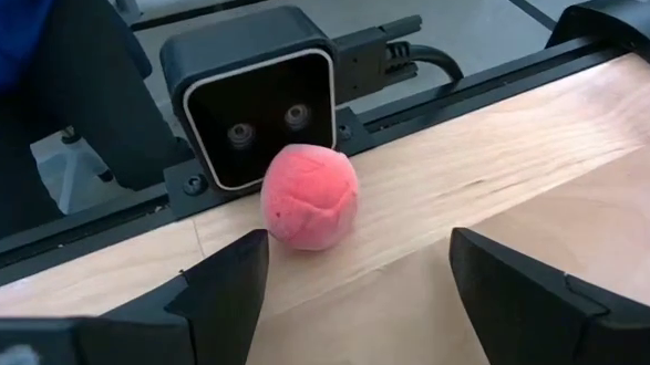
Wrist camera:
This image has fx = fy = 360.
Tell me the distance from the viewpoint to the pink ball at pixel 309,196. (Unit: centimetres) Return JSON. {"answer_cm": 10.2}
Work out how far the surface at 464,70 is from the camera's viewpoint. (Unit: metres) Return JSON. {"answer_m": 1.432}
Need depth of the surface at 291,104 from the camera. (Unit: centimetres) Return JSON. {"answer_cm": 10.6}
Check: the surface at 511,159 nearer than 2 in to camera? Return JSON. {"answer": false}
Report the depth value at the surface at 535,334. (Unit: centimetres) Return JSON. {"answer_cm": 7.0}
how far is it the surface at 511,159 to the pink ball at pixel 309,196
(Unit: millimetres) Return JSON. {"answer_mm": 83}
